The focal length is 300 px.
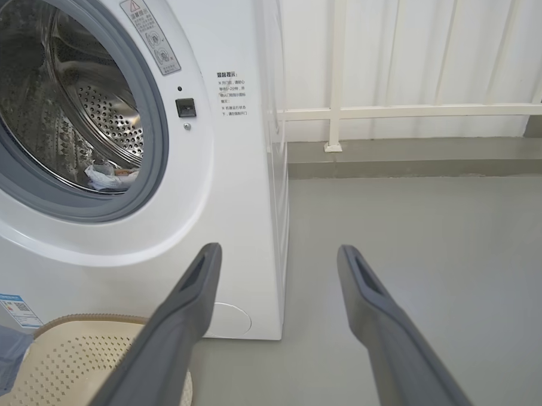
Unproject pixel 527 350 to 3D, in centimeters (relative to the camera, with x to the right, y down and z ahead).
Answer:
(47.5, 27.4, 52.1)

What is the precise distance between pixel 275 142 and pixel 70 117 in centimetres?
61.0

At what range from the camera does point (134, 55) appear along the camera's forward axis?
0.33m

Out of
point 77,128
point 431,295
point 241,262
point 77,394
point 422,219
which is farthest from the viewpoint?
point 422,219

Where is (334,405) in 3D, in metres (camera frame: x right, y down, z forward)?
(0.106, 0.338, 0.480)

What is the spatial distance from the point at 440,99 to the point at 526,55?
0.984 ft

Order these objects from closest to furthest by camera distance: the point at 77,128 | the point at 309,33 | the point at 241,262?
the point at 241,262, the point at 77,128, the point at 309,33

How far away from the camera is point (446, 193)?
974mm

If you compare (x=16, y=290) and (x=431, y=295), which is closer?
(x=16, y=290)

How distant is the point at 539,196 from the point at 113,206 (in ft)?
3.97

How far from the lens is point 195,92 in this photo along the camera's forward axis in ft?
1.12

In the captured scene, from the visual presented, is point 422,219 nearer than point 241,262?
No

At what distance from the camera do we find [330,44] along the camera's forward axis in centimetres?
99.2

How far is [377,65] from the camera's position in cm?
102.7

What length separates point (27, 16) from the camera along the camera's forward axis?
572 millimetres

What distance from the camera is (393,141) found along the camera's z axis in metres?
1.20

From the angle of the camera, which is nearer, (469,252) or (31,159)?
(31,159)

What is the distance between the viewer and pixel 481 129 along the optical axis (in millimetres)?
1157

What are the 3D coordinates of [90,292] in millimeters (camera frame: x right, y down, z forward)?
(-336, 166, 531)

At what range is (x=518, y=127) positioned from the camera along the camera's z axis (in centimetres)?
113.9

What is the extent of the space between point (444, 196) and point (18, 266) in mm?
1136

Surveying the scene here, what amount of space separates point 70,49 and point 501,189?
132.0 centimetres

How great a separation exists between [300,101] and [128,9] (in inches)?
33.81
